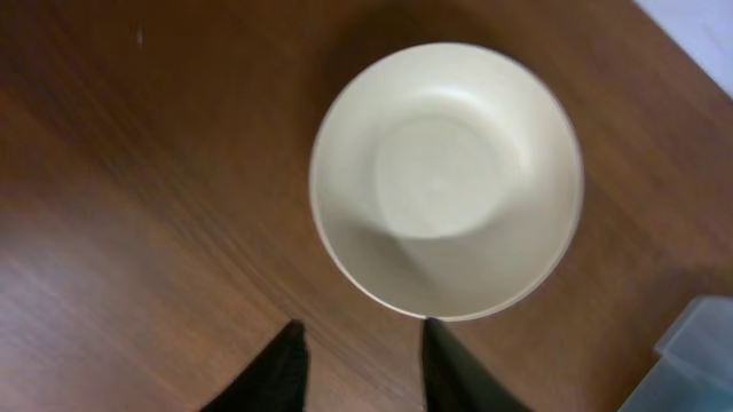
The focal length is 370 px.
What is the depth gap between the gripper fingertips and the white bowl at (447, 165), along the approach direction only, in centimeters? 23.2 centimeters
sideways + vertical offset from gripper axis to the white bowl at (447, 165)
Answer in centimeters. 6.8 centimeters right, then 3.6 centimeters down
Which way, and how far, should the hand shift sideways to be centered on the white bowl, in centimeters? 6.8 centimeters right
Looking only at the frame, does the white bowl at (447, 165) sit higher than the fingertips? yes
